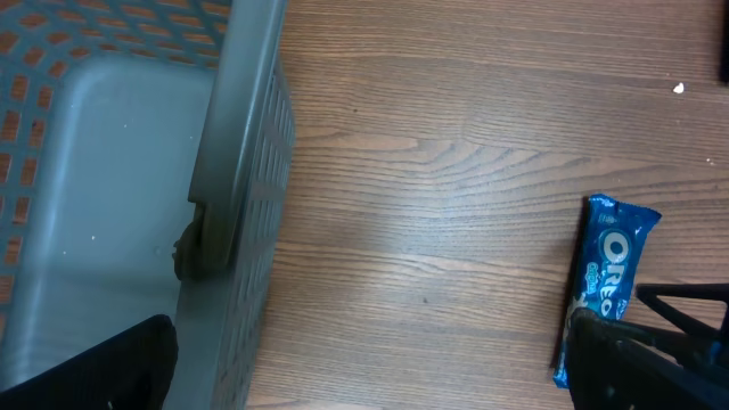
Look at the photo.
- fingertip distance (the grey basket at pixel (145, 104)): 40.0 cm
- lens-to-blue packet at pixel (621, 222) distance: 37.0 cm
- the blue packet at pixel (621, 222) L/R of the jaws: Right
